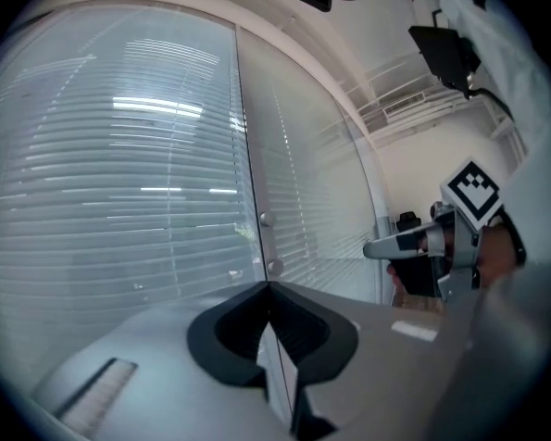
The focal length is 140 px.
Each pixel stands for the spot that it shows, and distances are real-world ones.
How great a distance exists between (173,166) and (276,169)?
208 millimetres

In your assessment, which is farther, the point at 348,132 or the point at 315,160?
the point at 348,132

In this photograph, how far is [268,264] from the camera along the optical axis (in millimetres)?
236

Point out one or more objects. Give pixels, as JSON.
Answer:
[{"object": "post", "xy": [252, 165]}]

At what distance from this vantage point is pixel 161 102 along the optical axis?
0.143m

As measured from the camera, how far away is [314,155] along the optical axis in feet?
1.460

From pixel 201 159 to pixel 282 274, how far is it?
24.5 centimetres

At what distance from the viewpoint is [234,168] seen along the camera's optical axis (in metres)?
0.225

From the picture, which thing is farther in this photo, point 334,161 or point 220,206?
point 334,161

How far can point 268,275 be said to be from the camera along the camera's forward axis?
23.1cm

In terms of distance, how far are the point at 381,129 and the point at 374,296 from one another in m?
2.705

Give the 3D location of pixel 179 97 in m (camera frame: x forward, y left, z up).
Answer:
(0.165, 0.169, 0.219)

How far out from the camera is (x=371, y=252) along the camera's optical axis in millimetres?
159

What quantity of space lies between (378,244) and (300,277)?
182 mm

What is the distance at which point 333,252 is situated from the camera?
406 millimetres

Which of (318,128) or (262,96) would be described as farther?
(318,128)

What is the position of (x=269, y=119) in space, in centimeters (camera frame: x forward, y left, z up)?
(32.5, 1.5, 27.3)

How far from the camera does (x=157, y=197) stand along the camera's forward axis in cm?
13.8
